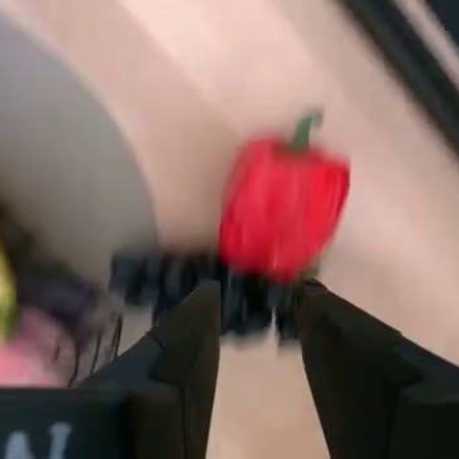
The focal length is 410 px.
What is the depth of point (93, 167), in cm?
28.0
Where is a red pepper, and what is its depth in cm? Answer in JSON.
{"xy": [287, 189], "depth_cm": 23.1}
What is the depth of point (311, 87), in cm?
26.1
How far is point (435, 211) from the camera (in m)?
0.28
